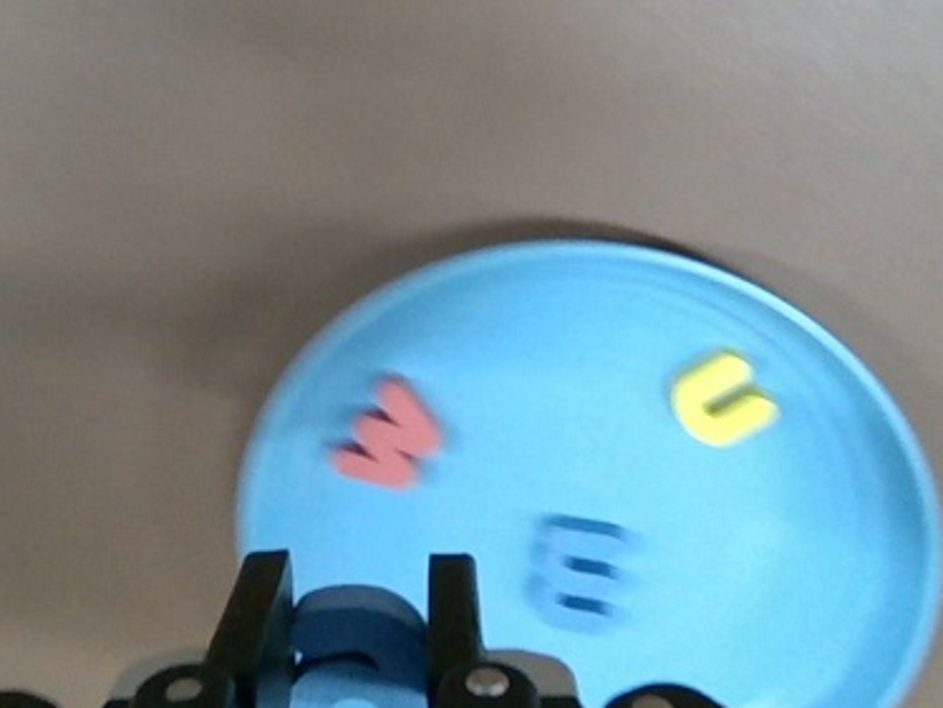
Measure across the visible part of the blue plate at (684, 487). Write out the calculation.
True span ≈ 18.7 cm
Opposite edges: (308, 346), (940, 606)
Span in pixels = √((940 - 308)² + (606 - 346)²) = 683 px
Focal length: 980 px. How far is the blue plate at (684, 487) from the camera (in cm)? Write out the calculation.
Distance = focal length · true span / span in pixels = 980 · 18.7 / 683 = 26.8 cm
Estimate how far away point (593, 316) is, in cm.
27.5
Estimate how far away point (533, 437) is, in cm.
29.1
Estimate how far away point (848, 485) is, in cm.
27.7
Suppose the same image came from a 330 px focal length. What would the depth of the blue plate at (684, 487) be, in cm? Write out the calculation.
Distance = focal length · true span / span in pixels = 330 · 18.7 / 683 = 9.0 cm
